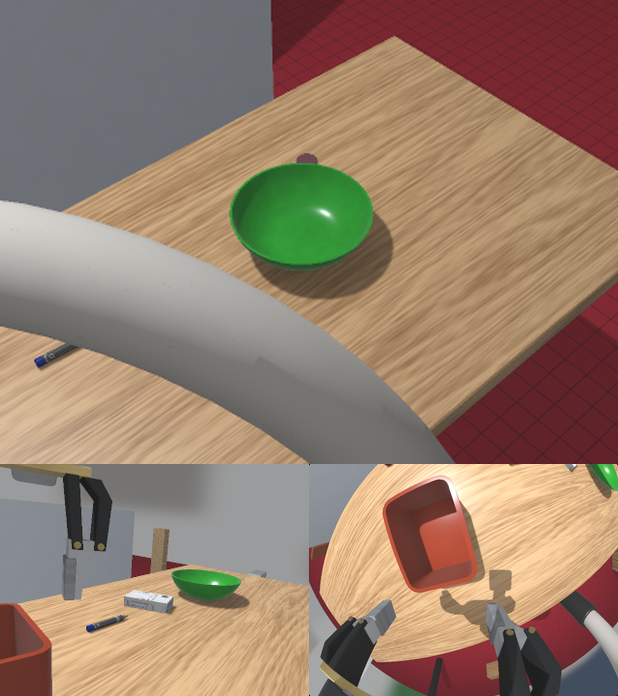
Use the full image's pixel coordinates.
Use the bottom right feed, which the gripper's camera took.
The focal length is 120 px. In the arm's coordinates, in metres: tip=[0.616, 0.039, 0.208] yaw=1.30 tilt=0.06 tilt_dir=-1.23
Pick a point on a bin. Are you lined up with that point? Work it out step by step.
Bin: pixel (430, 535)
Going straight down, the gripper lands at: (454, 568)
Offset right in the picture: about -0.041 m
Offset up in the picture: about 0.060 m
Picture right, in the arm's axes = (cos(yaw), sin(yaw)) = (cos(1.30), sin(1.30)) = (0.267, 0.964)
Picture up, in the arm's axes = (-sin(yaw), cos(yaw)) = (-0.964, 0.267)
Move = offset right * picture right + offset up * picture up = -0.041 * (0.267, 0.964) + 0.060 * (-0.964, 0.267) = (-0.069, -0.024) m
New position = tip + move = (0.616, 0.039) + (-0.069, -0.024) = (0.547, 0.015) m
Length of the move = sqrt((-0.069)^2 + (-0.024)^2) = 0.073 m
Lined up (within 0.02 m)? 0.073 >= 0.02, so no
